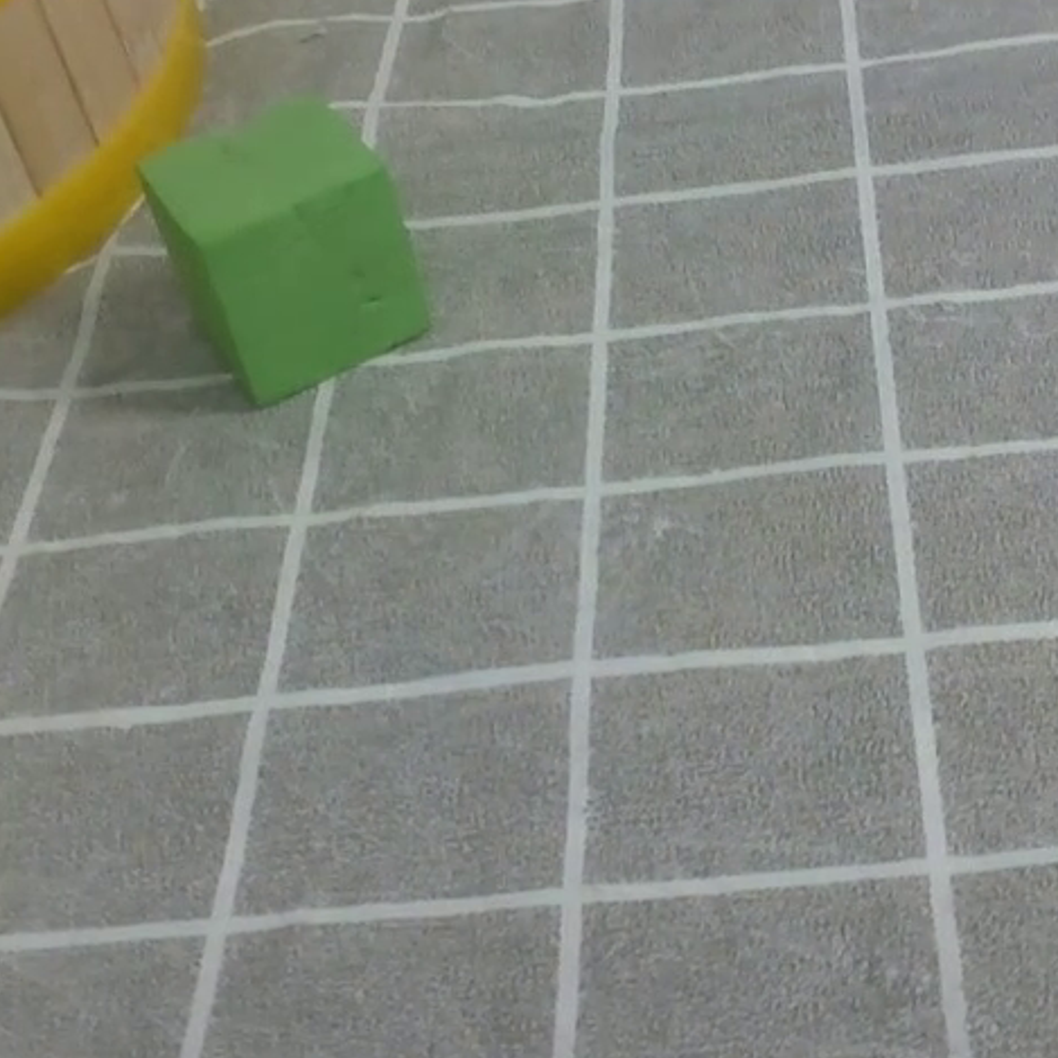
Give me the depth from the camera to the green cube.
13.4 inches.

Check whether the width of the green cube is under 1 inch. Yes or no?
No.

